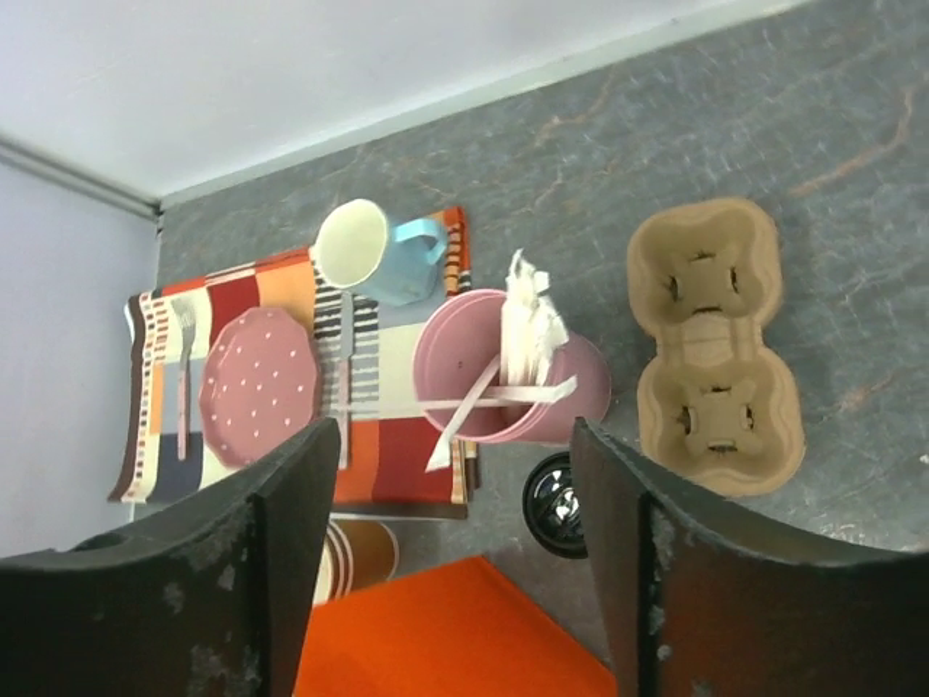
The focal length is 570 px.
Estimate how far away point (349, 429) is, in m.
0.613
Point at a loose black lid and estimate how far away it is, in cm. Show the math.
Position in the image: (552, 506)
Edge pixels: (542, 461), (559, 557)
Apparent size = √((559 - 542)² + (557 - 461)²) = 97 px
Real size ≈ 8.0 cm
Distance = focal length · real size / apparent size = 570 · 8.0 / 97 = 47.0 cm
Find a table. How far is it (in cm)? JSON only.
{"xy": [486, 529], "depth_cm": 52.5}
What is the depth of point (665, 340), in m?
0.423
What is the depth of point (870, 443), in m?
0.399
